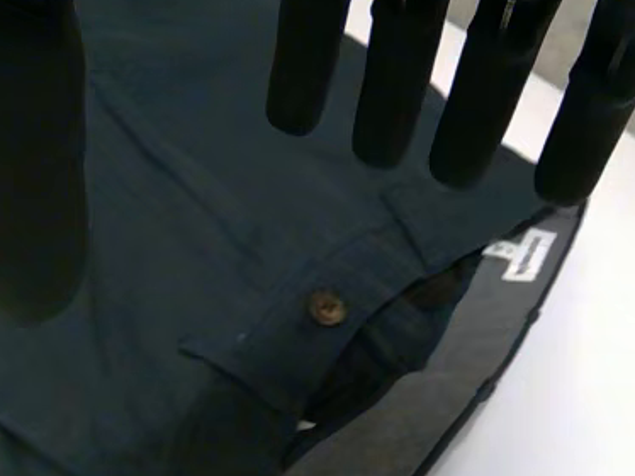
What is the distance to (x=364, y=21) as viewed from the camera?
63.6cm

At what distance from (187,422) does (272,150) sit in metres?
0.212

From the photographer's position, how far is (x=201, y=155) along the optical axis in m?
0.382

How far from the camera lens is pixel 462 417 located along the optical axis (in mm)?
307

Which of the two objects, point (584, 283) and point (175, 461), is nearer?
point (175, 461)

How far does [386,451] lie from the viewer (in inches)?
11.00

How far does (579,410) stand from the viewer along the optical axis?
0.339 meters

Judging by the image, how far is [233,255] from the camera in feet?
1.020

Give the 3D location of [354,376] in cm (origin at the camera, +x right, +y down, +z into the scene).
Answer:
(1.6, 6.2, 29.7)

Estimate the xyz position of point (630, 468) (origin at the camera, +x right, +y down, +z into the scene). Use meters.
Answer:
(0.154, 0.113, 0.321)

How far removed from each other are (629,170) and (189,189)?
41.8cm

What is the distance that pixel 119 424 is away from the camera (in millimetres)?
233

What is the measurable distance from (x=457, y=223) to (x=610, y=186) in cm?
21.8

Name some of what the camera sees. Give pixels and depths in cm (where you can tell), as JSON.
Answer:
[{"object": "white label", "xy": [520, 255]}, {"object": "shorts", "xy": [160, 317], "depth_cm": 26.2}, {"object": "button", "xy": [321, 306]}]

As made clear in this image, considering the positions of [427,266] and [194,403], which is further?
[427,266]

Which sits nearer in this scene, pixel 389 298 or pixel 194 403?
pixel 194 403

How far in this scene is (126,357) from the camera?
0.789ft

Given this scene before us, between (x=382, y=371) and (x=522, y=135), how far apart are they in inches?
13.09
